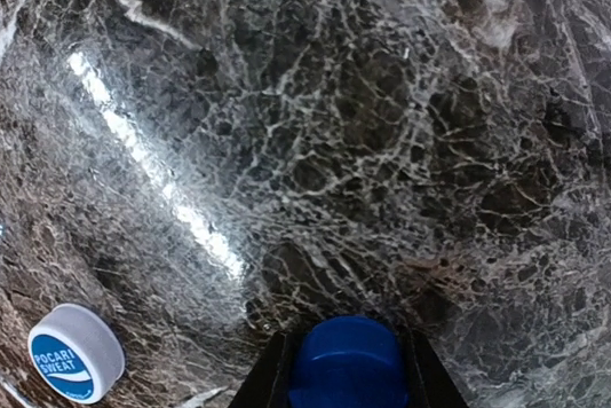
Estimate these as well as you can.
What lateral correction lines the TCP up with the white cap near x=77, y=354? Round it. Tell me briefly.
Should be 8 centimetres to the left.
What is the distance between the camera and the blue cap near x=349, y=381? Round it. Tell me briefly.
8 centimetres, roughly.
